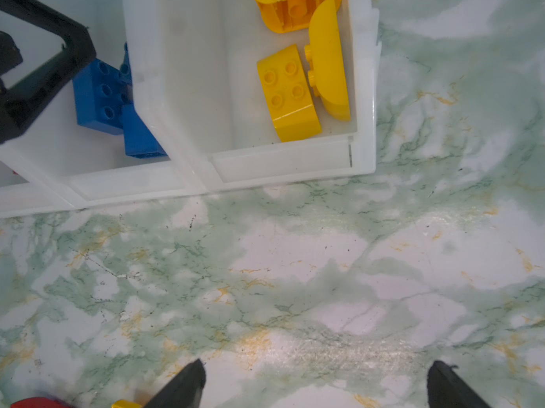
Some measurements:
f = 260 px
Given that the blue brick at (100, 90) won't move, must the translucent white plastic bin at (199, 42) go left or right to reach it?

Left.

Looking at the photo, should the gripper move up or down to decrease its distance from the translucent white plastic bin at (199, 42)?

Up.

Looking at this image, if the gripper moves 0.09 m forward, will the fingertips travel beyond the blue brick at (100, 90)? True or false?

False.

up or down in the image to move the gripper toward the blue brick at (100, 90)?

Up.

